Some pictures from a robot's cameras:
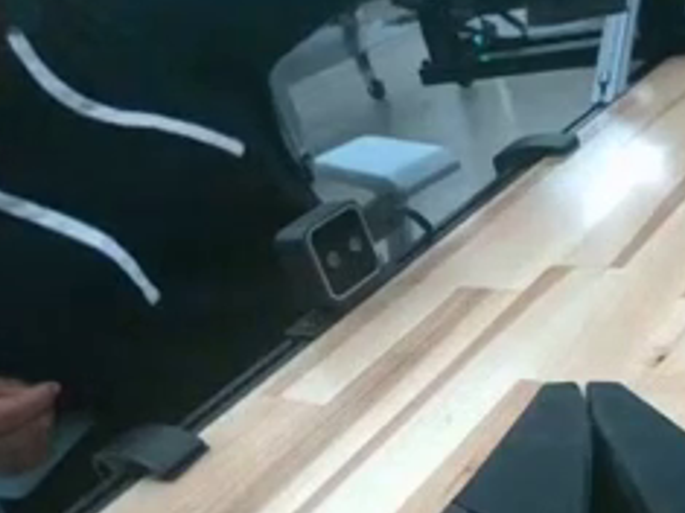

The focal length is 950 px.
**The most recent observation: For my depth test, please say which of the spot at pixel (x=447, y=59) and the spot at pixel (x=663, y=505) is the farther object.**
The spot at pixel (x=447, y=59).

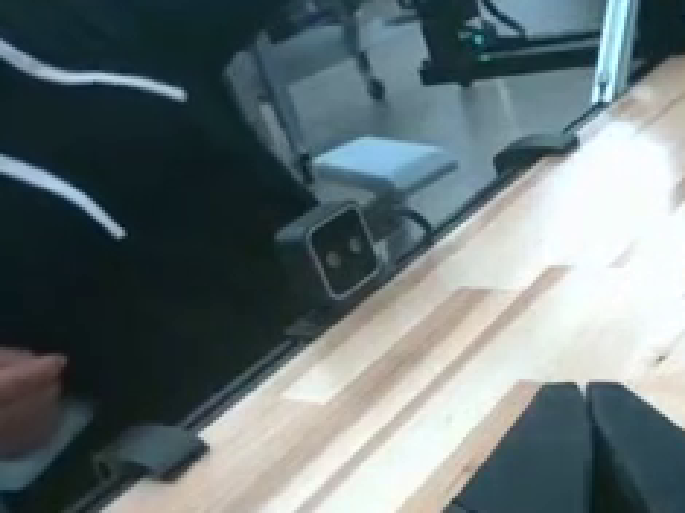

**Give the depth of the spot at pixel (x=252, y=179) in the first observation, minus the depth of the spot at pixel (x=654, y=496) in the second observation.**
52.0 cm.

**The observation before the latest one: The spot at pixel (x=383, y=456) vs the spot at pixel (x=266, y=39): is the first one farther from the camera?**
No.

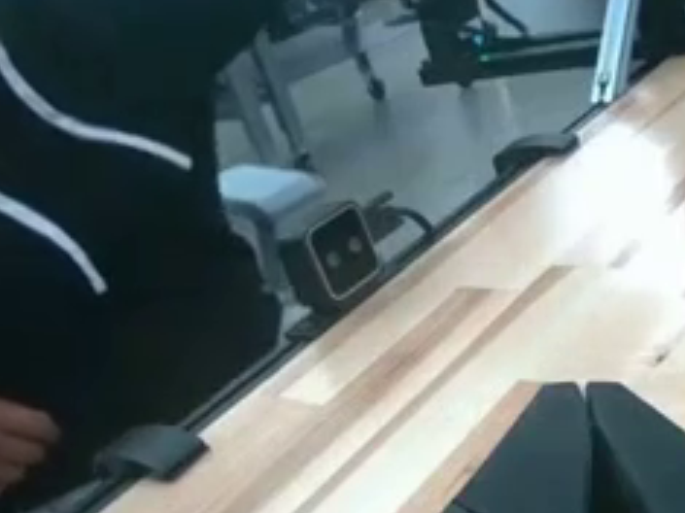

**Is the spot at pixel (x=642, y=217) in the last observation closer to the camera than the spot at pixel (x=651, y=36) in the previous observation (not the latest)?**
Yes.

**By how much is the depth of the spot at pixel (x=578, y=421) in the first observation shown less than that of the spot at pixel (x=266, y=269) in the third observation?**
45.4 cm.

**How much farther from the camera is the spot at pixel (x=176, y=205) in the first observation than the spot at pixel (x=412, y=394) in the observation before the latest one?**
15.3 cm.

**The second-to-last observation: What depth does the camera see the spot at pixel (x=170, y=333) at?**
Approximately 56.2 cm.

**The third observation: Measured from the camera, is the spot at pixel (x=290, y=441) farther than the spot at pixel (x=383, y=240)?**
No.

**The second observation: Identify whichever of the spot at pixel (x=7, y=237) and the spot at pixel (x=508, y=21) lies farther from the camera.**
The spot at pixel (x=508, y=21).

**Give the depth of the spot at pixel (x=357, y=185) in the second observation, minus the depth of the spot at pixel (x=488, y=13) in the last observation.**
-39.8 cm.

